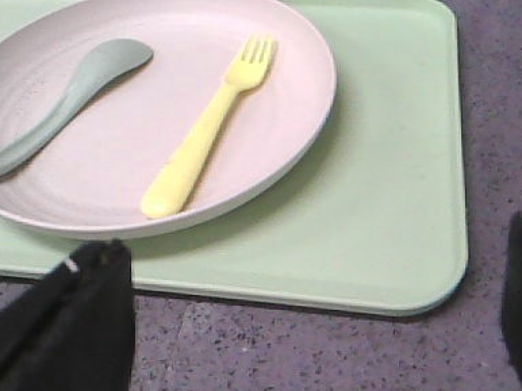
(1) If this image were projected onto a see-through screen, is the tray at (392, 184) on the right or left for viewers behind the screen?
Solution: left
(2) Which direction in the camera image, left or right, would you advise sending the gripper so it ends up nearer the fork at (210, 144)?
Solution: left
